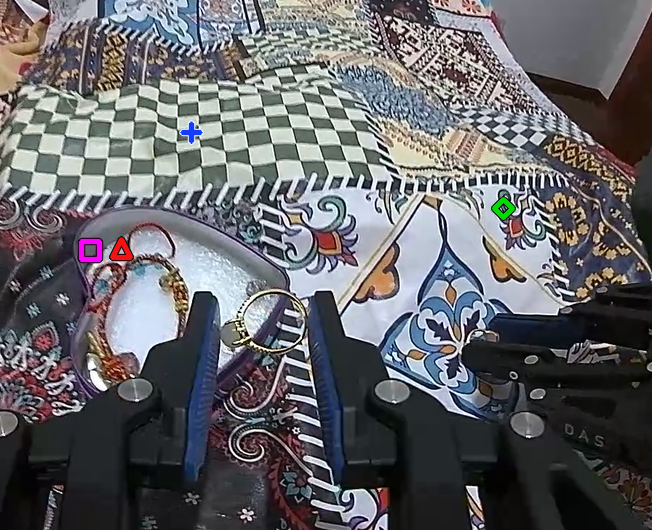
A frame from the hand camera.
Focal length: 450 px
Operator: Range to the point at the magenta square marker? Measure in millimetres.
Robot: about 185 mm
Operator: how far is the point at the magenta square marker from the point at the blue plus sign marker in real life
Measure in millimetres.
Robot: about 116 mm
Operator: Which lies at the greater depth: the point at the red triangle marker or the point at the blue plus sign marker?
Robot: the point at the blue plus sign marker
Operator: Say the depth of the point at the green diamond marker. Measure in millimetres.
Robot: about 289 mm
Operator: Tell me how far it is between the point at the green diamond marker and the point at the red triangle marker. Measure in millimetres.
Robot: about 240 mm
